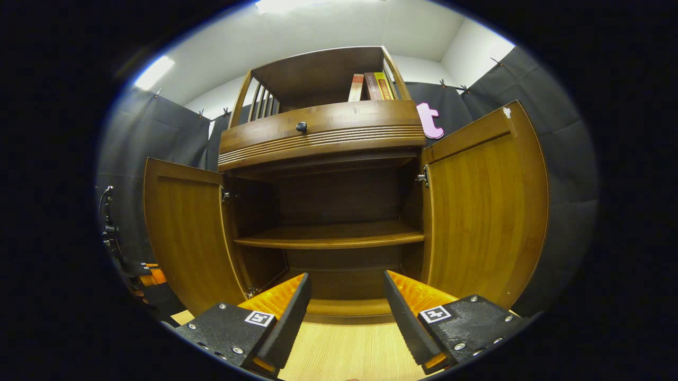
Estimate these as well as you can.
Need to know the nearer one: the surface at (302, 126) or the surface at (398, 206).
the surface at (302, 126)
Between the surface at (306, 268) and the surface at (398, 206), what's the distance (inches)?
23.4 inches
Can you tell me whether the surface at (209, 121) or the surface at (444, 285) is closer to the camera?
the surface at (444, 285)
Estimate the distance from the camera to the surface at (318, 239). I need it in inches.
17.9 inches
Depth estimate for the surface at (439, 96), please. I need it in inches.
33.6 inches
Are the camera and the surface at (306, 268) less than 20 inches apart? Write 1 for yes and 0 for no.
0
Work out how far the surface at (444, 285) is from the surface at (209, 121). I need it in inches.
69.3 inches
